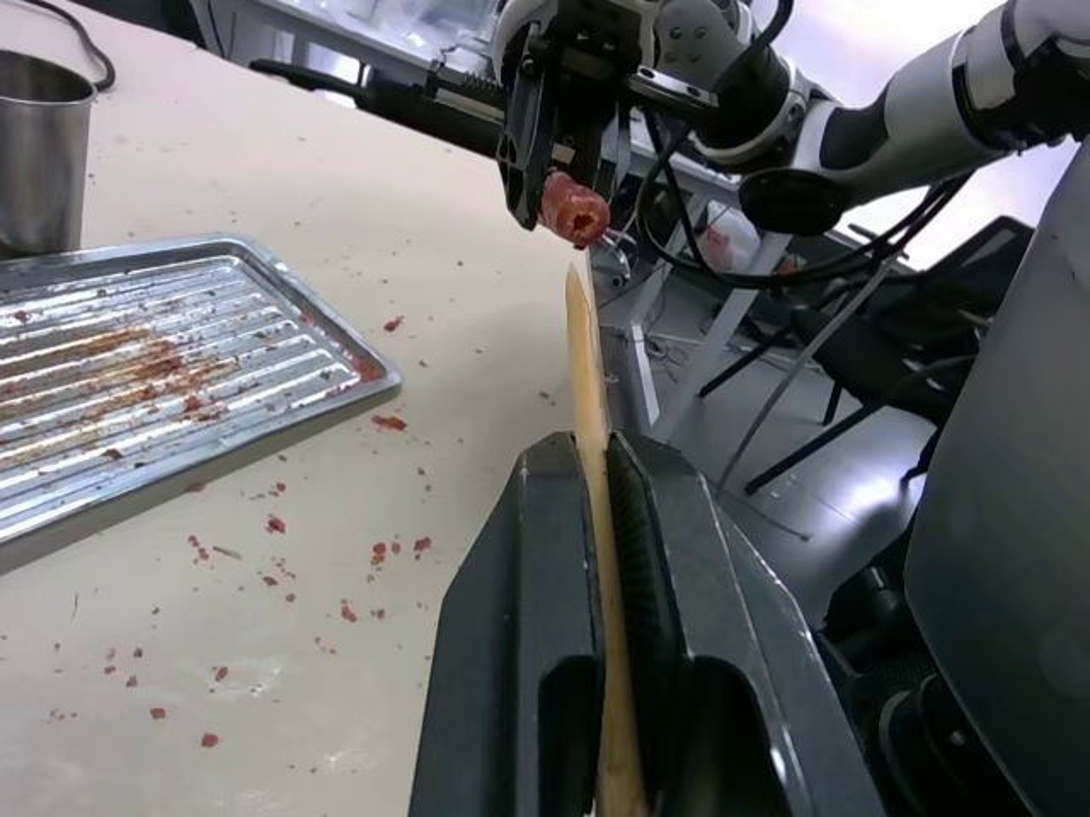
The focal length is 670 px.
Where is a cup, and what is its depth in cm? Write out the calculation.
Pixel: (31, 154)
Opposite edges: (47, 62), (47, 252)
Apparent size = 252 - 62 = 190 px
True size ≈ 8.3 cm
Distance = focal length · true size / apparent size = 670 · 8.3 / 190 = 29.3 cm
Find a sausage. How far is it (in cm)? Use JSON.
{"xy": [585, 225], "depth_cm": 25.4}
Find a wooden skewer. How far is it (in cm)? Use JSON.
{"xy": [619, 765], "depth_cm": 6.5}
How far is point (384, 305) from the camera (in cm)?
38.1
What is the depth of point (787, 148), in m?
0.38
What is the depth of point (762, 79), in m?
0.35
